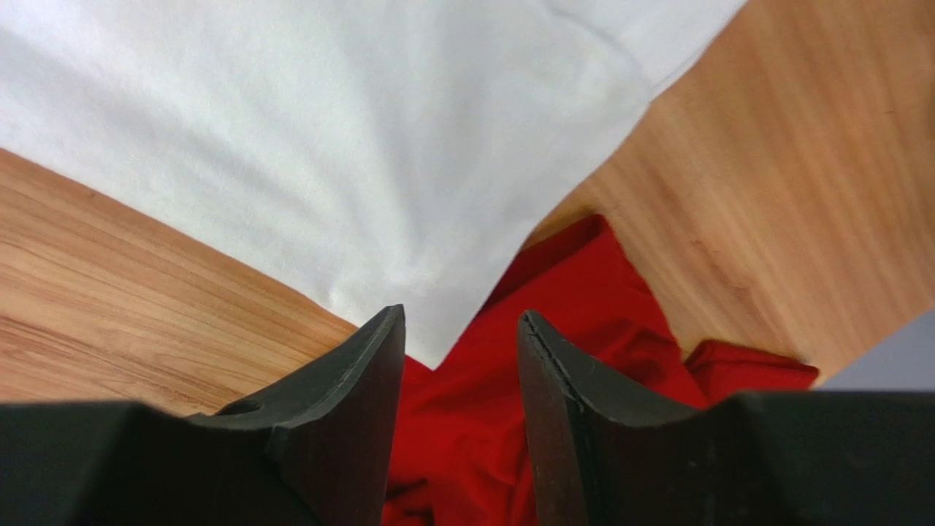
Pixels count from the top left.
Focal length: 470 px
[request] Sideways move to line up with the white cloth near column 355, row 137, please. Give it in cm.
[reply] left by 3.5cm
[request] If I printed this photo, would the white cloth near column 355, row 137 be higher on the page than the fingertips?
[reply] yes
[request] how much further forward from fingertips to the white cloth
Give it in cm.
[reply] approx. 4.9cm
